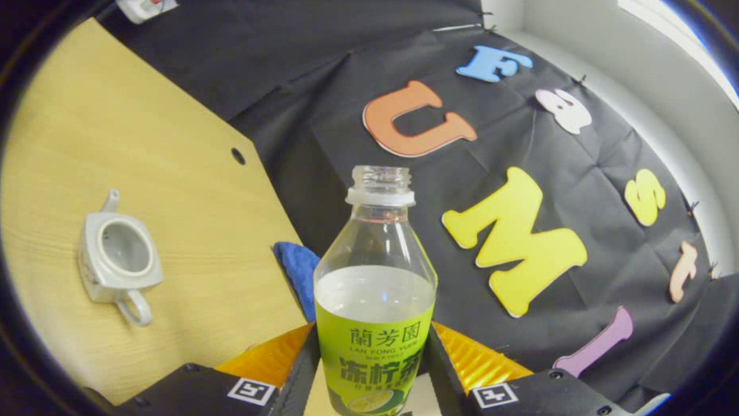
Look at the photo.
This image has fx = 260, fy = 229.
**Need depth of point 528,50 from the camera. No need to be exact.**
92 cm

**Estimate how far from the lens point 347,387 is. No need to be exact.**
11 cm

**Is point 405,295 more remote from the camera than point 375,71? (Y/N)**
N

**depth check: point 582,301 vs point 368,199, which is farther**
Point 582,301

